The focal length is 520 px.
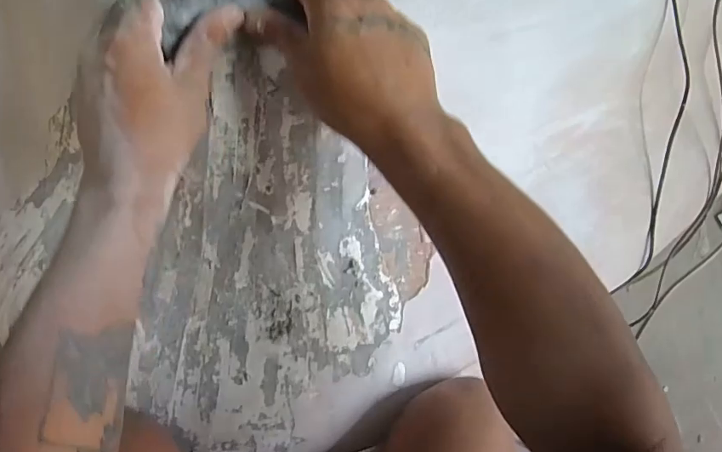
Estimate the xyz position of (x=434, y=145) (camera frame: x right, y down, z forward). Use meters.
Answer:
(0.041, -0.043, 0.282)

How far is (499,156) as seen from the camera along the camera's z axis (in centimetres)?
50.8

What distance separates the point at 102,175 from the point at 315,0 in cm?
15.9

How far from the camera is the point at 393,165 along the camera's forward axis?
28.9 centimetres

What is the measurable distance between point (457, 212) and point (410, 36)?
0.109 meters

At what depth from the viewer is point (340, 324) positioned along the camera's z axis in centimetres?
43.7

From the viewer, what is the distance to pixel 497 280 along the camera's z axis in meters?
0.273

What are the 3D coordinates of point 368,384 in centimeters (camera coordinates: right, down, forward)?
(1.1, 13.7, 44.5)

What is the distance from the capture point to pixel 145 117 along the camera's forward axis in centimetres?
26.5

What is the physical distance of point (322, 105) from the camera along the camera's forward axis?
0.297 metres

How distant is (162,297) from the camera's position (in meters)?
0.406

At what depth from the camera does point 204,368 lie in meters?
0.406

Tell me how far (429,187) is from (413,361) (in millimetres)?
228

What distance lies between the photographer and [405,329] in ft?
1.499

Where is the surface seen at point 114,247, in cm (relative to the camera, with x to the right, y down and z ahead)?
(-12.9, 1.1, 25.4)
